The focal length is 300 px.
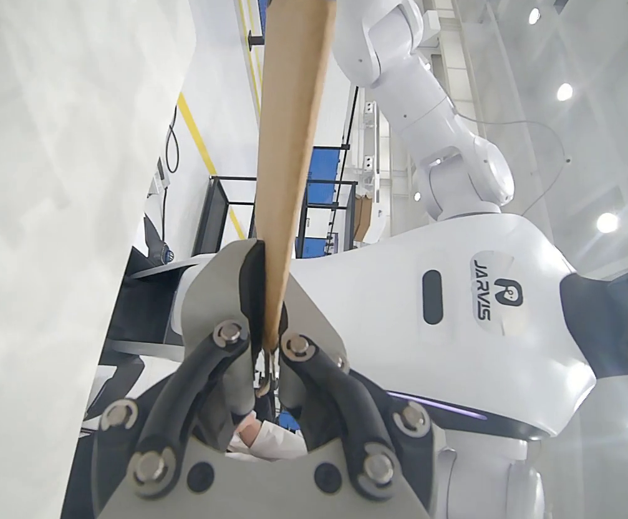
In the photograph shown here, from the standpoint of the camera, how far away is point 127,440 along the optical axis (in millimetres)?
61

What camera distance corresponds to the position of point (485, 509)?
33.6 centimetres

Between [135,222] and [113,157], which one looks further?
[135,222]

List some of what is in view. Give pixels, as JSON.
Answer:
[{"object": "carton", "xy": [292, 119]}]

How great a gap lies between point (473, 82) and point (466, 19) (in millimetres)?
1108

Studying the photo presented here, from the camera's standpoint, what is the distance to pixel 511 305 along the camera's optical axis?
0.358m

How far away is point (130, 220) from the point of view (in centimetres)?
37.5

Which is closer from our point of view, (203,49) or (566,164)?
(203,49)

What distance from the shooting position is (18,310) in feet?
0.684

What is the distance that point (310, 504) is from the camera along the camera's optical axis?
2.07 inches

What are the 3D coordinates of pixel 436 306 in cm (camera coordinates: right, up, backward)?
(14.9, -5.7, -38.5)

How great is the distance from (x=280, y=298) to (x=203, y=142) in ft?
7.153

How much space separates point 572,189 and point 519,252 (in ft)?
14.529

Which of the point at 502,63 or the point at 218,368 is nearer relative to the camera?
the point at 218,368

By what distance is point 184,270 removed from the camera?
0.622m

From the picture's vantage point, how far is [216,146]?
2.216 m

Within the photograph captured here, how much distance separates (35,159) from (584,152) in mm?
4892

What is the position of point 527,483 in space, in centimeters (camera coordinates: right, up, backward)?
(24.6, -25.4, -34.6)
